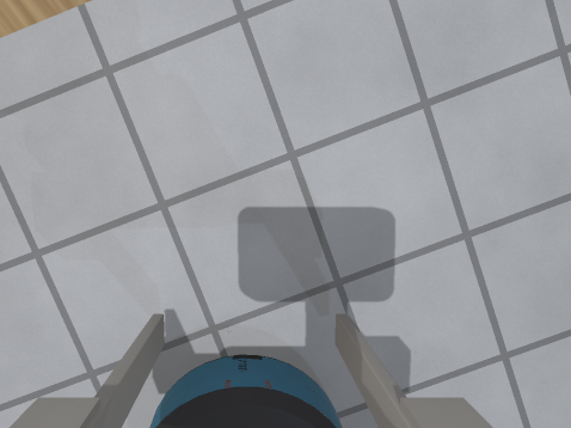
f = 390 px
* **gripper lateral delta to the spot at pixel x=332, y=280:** Right: 35 mm.
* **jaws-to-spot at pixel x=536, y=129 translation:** Right: 117 mm / up: 79 mm / forward: 16 mm.
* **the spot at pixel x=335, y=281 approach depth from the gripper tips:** 15 mm.
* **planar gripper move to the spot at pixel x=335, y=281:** Right: 36 mm / up: 15 mm.
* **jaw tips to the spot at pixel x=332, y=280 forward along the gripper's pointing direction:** 15 mm.
